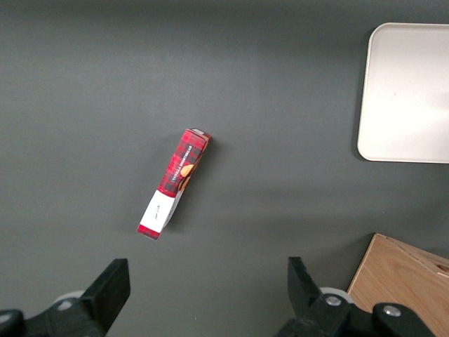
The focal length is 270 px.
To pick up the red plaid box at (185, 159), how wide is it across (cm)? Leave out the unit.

4.4

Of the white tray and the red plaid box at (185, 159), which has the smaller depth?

red plaid box

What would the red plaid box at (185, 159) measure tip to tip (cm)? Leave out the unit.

21.3

